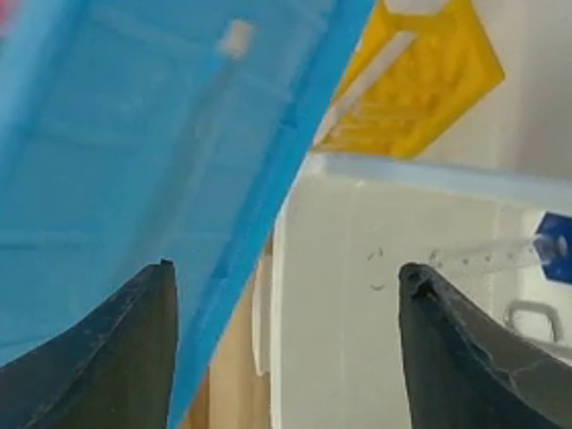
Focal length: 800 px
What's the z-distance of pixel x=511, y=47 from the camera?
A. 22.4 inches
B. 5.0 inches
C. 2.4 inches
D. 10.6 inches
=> A
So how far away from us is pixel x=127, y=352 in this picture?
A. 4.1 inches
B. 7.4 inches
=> A
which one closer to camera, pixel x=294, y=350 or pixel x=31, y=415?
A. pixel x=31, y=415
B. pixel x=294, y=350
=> A
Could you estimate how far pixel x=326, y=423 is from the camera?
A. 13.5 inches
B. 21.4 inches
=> B
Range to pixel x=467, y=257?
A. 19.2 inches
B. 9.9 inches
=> A
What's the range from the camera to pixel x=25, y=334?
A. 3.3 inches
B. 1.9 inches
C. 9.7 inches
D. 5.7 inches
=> C
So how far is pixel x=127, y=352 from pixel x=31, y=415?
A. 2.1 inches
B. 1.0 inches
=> B
